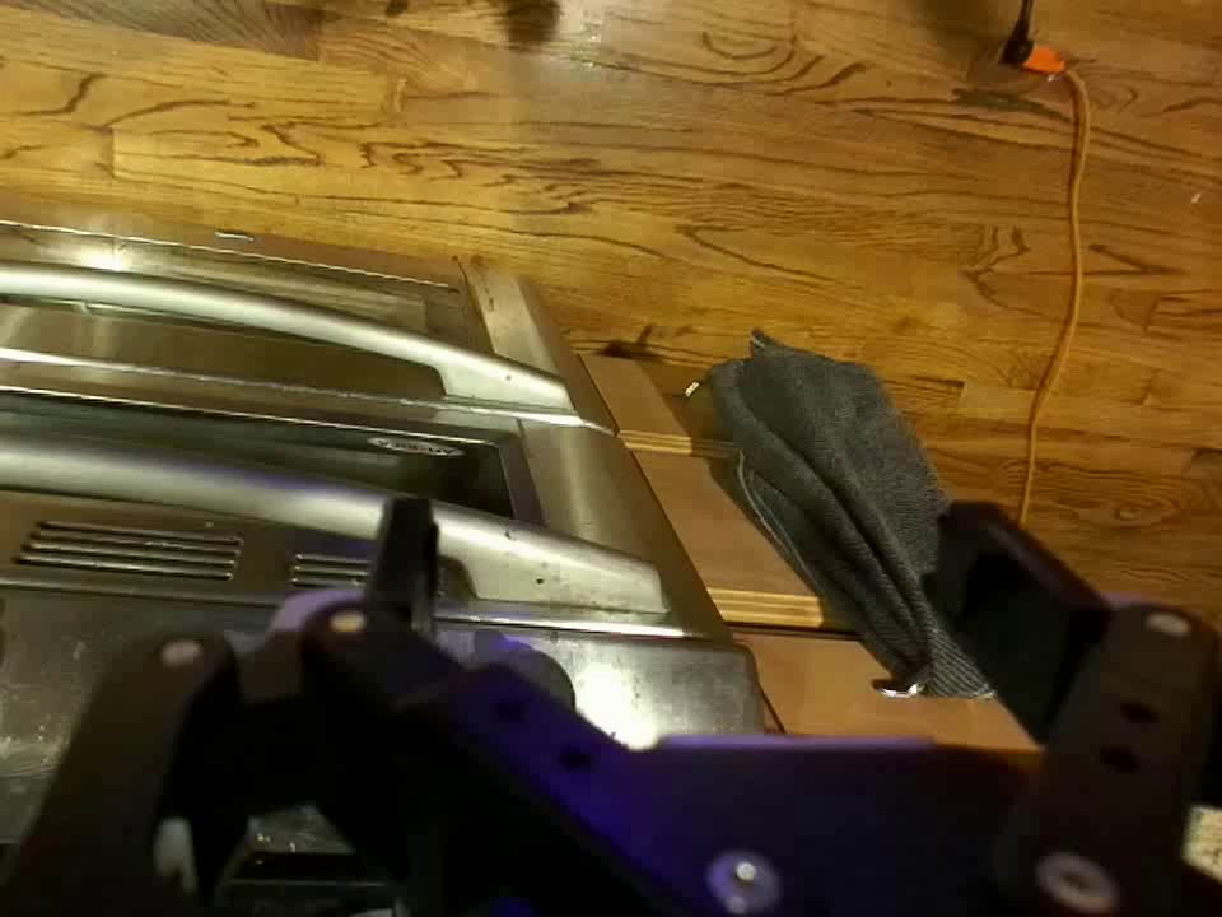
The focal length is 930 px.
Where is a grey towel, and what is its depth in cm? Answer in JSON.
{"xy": [845, 501], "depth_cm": 72.0}
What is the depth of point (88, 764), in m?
0.090
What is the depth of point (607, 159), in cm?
121.6
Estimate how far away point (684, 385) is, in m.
1.145
